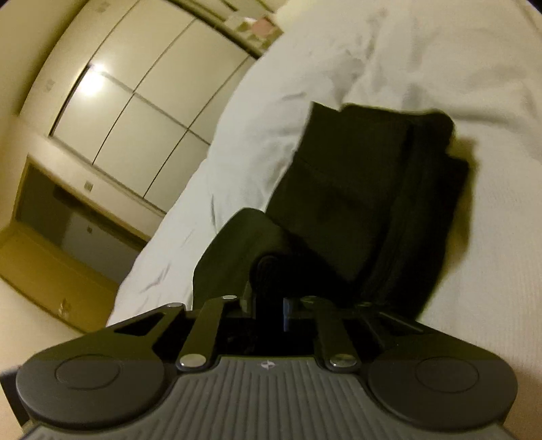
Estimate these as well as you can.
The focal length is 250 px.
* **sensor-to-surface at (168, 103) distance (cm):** 181
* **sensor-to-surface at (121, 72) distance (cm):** 157
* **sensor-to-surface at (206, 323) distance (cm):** 7
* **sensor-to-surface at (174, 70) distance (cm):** 170
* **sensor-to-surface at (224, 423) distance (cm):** 4
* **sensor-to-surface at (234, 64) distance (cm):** 179
